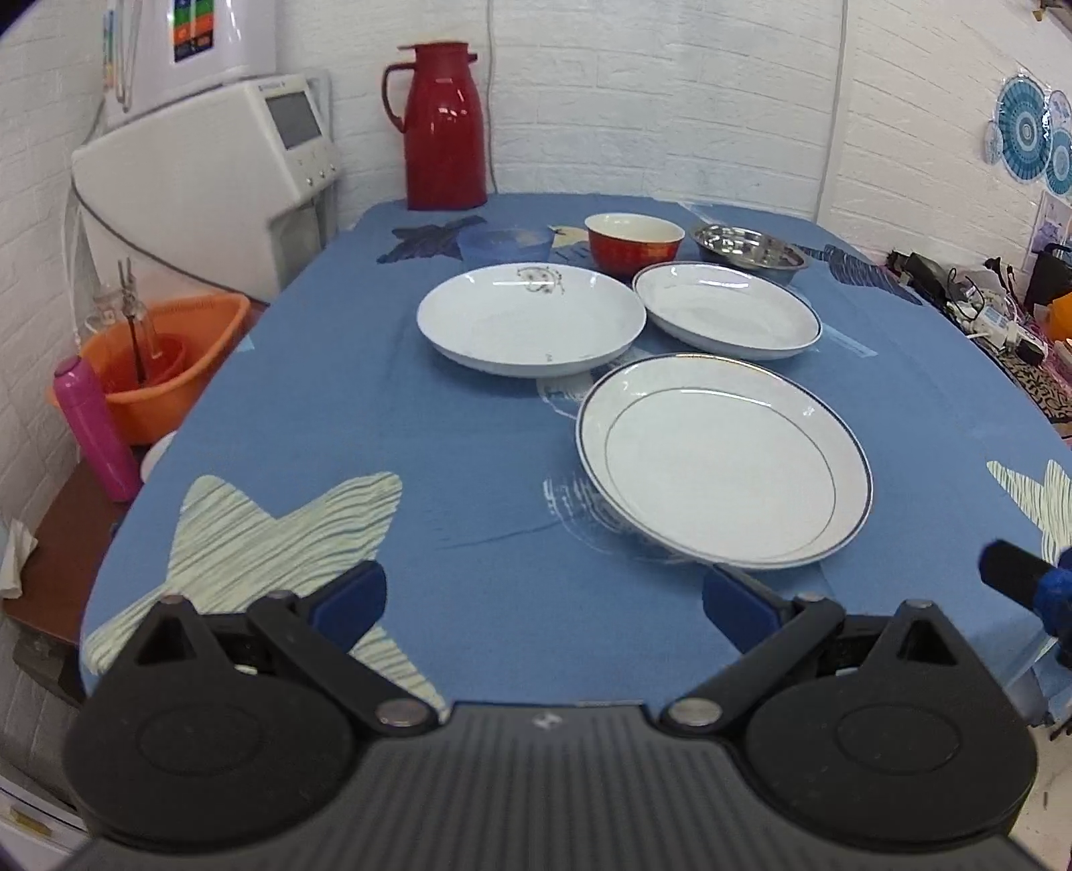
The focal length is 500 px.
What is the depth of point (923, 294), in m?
0.828
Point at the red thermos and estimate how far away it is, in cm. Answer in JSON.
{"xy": [443, 128], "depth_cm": 66.5}
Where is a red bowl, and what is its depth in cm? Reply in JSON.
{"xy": [634, 243], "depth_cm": 46.5}
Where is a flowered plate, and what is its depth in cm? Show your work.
Pixel: (530, 319)
Edge pixels: (417, 320), (646, 320)
Size in the image = 646 - 417 = 229 px
True size ≈ 17.9 cm
Depth = focal length * true size / size in the image = 500 * 17.9 / 229 = 39.1 cm
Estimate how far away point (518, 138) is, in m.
0.782
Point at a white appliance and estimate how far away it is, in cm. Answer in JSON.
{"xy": [208, 175], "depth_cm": 53.3}
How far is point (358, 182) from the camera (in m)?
0.798
